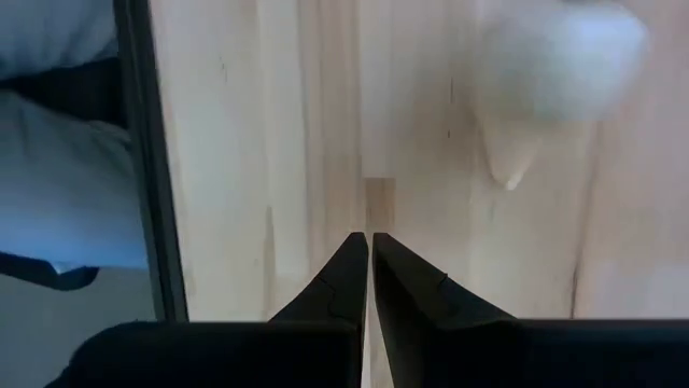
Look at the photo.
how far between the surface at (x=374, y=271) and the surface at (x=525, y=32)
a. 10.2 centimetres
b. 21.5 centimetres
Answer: a. 10.2 centimetres
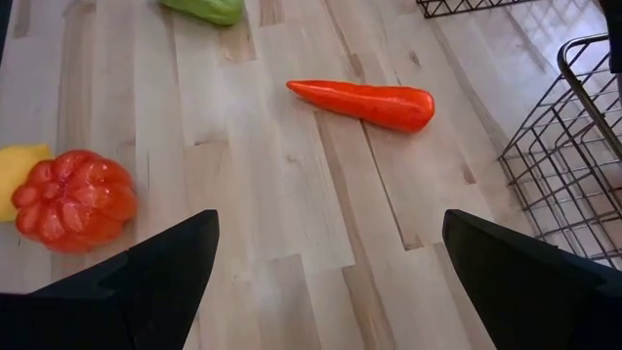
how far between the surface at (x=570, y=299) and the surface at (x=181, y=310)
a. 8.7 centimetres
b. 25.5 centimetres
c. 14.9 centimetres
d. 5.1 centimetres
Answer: a. 8.7 centimetres
